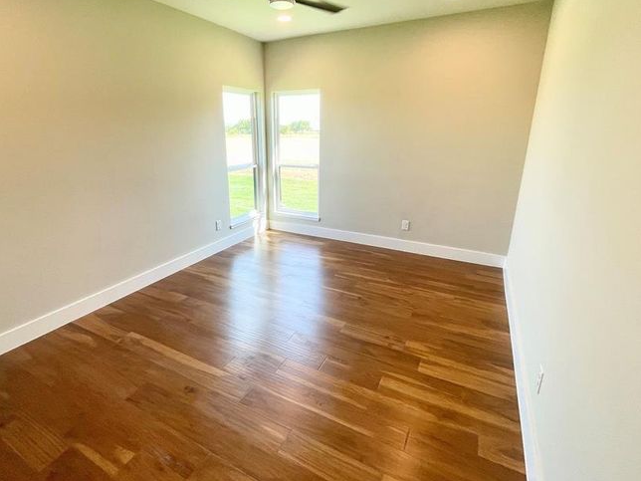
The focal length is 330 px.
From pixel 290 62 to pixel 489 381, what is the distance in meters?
3.87

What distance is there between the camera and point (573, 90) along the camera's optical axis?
5.62 feet

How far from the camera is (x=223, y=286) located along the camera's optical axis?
3134 millimetres

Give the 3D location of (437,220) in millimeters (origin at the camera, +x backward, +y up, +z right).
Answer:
(-3824, 240, 1323)

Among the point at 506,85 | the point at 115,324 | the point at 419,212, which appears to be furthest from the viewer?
the point at 419,212

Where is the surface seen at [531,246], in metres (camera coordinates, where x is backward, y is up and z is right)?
(-2.33, -0.03, 1.43)

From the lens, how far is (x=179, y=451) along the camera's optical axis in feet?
5.15

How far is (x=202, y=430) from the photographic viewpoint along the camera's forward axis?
5.51 ft

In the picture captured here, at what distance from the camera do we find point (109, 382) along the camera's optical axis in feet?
6.38

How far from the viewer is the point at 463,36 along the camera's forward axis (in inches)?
125

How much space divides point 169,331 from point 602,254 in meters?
2.53

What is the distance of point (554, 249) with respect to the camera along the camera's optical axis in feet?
5.51

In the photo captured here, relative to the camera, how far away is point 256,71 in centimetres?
400

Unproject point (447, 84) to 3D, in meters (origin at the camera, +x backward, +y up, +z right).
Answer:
(-3.35, 1.61, 1.29)

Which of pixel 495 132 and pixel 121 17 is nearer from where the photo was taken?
pixel 121 17

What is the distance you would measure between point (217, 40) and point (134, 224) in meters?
2.15

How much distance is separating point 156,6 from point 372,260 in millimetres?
3242

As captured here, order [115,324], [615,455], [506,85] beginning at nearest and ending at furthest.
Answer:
[615,455]
[115,324]
[506,85]

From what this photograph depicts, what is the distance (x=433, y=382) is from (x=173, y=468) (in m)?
1.46

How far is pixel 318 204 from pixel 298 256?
91 centimetres

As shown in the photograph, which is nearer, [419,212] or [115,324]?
[115,324]

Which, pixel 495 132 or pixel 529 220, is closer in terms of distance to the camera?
pixel 529 220

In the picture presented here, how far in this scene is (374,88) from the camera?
3.66 meters
